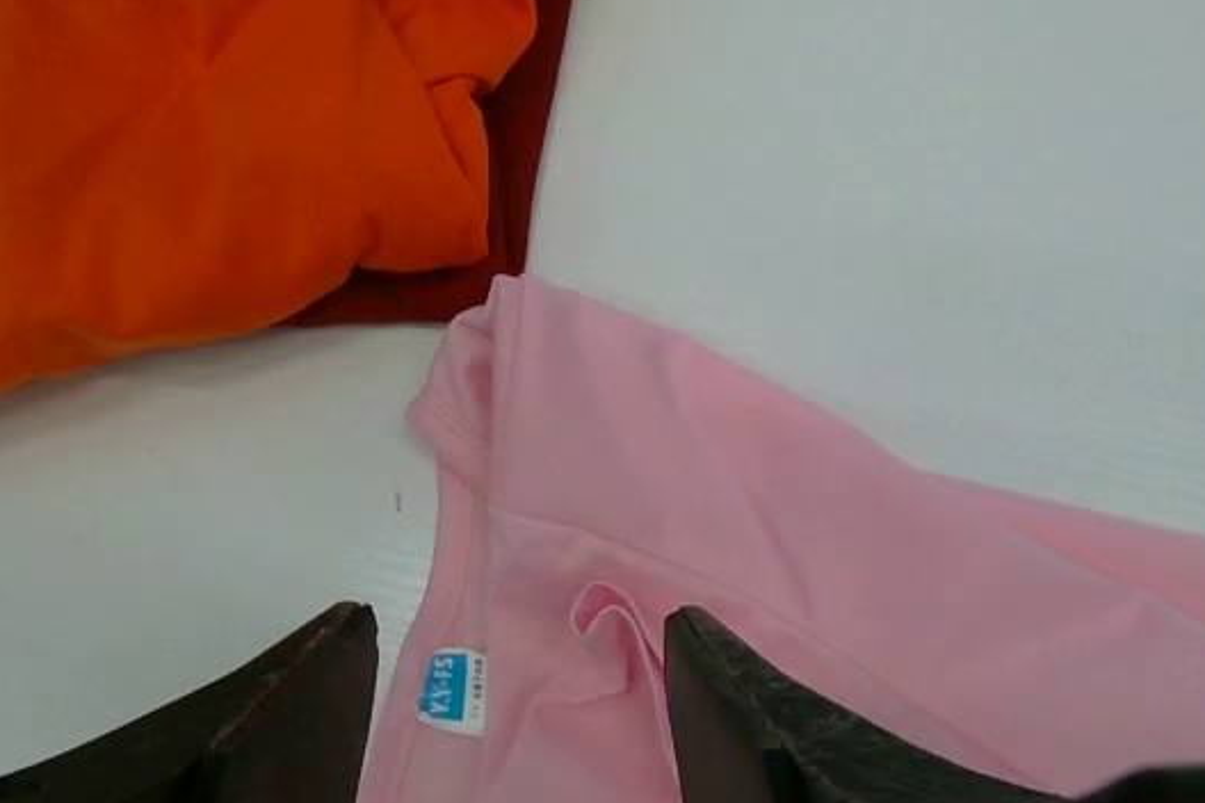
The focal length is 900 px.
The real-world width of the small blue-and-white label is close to two centimetres.
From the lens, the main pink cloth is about twenty-four centimetres away.
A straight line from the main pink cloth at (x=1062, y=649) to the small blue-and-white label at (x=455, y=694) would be seventeen centimetres long.
